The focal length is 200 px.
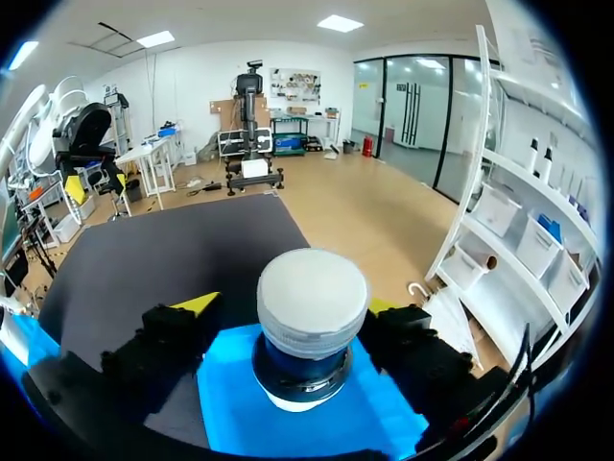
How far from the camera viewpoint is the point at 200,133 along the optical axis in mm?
3413

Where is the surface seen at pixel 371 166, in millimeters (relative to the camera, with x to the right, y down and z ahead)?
(1379, -1060, 3411)

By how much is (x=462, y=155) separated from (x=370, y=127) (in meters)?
2.239

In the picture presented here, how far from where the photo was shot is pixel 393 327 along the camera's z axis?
7.5 centimetres

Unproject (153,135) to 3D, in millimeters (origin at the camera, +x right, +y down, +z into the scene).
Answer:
(-1947, -1223, 2087)

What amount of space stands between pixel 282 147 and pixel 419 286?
11.009 feet

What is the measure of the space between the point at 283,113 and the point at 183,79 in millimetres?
2215

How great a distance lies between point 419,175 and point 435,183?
371 millimetres

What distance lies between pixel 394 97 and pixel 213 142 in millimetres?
3625

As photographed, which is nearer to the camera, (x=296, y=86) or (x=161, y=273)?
(x=161, y=273)

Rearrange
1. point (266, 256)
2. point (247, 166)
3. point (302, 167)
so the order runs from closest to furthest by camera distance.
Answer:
point (266, 256) → point (247, 166) → point (302, 167)

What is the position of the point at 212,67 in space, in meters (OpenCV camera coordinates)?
(-1.586, -2.995, 2.755)

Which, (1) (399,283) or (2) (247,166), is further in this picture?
(2) (247,166)

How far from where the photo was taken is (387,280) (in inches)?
51.08

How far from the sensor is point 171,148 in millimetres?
2897

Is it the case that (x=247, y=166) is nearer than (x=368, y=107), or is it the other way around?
(x=247, y=166)

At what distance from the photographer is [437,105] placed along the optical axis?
87.64 inches

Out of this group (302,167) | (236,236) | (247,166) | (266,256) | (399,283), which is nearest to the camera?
(266,256)

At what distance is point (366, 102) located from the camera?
3714 millimetres

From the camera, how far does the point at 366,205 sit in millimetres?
2208

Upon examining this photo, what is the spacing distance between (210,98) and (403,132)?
3711 millimetres

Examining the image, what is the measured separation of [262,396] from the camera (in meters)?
0.156

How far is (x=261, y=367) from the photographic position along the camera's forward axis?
98 millimetres
